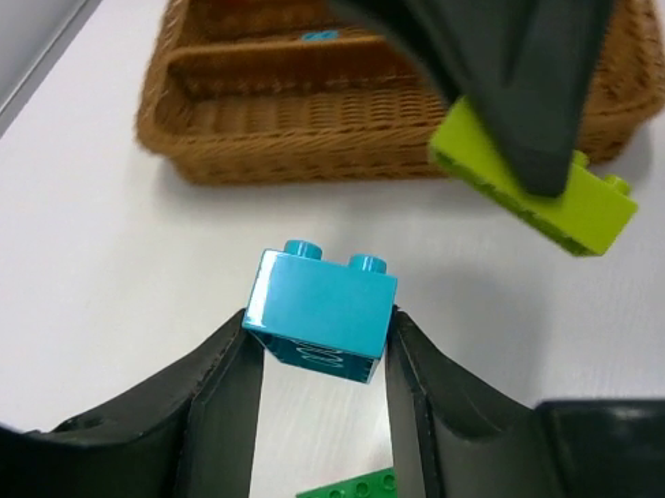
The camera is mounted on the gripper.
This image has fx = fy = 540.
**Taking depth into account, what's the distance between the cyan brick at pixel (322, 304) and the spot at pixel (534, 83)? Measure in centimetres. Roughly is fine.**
10 centimetres

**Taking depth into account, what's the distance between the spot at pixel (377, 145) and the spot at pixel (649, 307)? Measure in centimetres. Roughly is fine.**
21 centimetres

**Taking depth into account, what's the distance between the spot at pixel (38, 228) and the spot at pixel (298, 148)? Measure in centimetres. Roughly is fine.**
25 centimetres

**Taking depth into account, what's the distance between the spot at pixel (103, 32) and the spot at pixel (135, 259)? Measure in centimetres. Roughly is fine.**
31 centimetres

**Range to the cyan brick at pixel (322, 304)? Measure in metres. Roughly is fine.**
0.12 metres

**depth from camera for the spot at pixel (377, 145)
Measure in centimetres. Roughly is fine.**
38 centimetres

